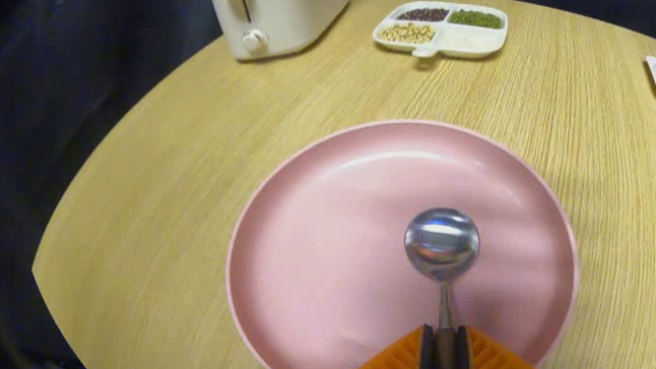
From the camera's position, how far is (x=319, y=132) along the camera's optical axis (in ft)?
0.999

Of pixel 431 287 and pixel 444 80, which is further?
pixel 444 80

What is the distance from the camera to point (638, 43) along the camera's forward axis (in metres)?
0.312

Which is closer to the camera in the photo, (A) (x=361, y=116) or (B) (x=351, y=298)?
(B) (x=351, y=298)

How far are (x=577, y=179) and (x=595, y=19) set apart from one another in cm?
46.3

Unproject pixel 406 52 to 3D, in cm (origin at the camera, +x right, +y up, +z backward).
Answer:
(8.5, 18.7, -37.2)

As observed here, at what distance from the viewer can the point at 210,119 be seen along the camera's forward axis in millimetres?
373

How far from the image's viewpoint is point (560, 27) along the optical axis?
36.6 centimetres

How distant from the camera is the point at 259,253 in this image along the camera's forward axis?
0.722 ft

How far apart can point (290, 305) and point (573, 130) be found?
0.936 ft

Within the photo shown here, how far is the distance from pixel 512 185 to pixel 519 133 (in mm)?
84

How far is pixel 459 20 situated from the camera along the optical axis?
1.243 feet

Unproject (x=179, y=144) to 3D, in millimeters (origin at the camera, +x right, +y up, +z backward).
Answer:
(-178, 52, -360)

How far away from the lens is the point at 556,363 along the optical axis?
0.435 ft

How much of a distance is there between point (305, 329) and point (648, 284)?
232 mm

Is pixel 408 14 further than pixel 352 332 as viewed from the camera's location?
Yes

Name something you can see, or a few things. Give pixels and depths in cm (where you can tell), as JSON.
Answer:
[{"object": "wooden table", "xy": [631, 152], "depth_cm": 20.1}, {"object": "pink plate", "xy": [316, 224], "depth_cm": 23.1}, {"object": "spoon", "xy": [441, 244]}]

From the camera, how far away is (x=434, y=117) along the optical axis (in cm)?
28.6
